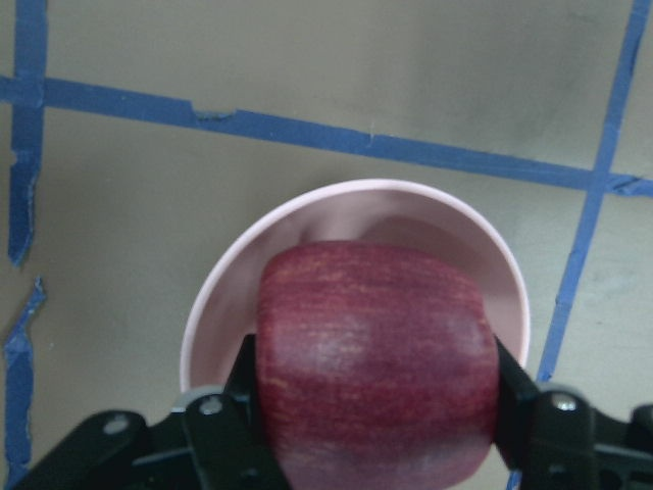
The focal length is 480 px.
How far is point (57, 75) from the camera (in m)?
0.17
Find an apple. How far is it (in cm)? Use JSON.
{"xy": [378, 359], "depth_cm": 12.2}
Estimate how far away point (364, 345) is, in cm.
12.3
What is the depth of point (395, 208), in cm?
17.9
